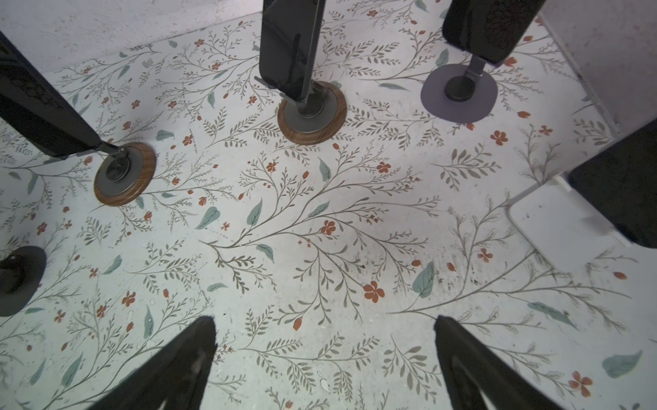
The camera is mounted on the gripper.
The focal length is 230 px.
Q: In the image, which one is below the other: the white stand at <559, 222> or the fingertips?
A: The fingertips
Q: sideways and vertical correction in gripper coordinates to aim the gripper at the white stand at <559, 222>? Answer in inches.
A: Right by 8.4 in, then down by 1.0 in
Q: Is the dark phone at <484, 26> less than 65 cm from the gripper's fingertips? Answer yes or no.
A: Yes
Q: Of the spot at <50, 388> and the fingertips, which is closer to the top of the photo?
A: The fingertips
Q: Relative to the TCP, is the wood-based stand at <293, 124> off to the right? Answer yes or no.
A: No
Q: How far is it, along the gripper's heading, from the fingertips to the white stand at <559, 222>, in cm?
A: 11.3 cm
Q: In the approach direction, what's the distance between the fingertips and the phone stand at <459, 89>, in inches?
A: 9.2 in
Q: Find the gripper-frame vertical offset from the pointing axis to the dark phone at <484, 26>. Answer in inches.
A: Up by 4.9 in
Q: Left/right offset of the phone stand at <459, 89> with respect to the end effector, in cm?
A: Right by 16.2 cm
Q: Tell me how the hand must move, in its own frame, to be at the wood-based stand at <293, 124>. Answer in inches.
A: Left by 1.5 in, then up by 1.4 in, then forward by 9.6 in
